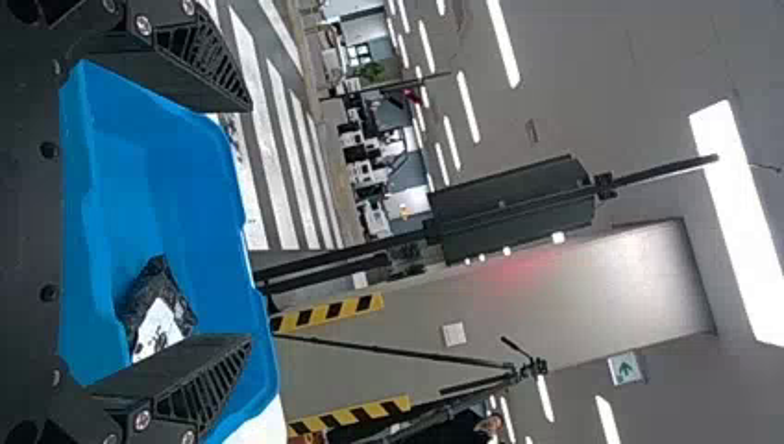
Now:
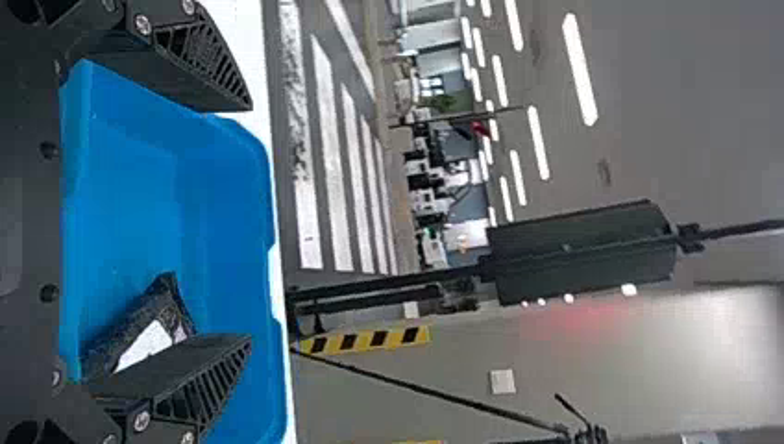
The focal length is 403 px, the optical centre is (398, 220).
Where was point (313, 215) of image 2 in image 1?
[253, 197]
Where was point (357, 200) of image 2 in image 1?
[296, 178]
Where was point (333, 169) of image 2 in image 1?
[268, 148]
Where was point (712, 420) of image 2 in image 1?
[627, 343]
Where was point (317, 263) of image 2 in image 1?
[262, 245]
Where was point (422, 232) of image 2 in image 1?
[363, 204]
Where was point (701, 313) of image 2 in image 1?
[618, 253]
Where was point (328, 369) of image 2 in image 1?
[291, 344]
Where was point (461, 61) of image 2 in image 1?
[387, 27]
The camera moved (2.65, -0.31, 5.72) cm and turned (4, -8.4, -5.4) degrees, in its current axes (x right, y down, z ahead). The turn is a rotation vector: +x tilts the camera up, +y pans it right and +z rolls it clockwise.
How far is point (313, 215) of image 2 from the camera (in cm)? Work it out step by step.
In image 1: (253, 197)
Lens distortion: small
Without the rotation = (253, 197) rotated by (-4, 8.4, 5.4) degrees = (318, 215)
Disparity in x = 318 − 313 = 5 px, too small to triangulate
Estimated depth ≈ 303.9 cm
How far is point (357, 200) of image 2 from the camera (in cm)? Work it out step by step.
In image 1: (296, 178)
Lens distortion: small
Without the rotation = (296, 178) rotated by (-4, 8.4, 5.4) degrees = (360, 201)
Disparity in x = 360 − 357 = 3 px, too small to triangulate
Estimated depth ≈ 435.6 cm
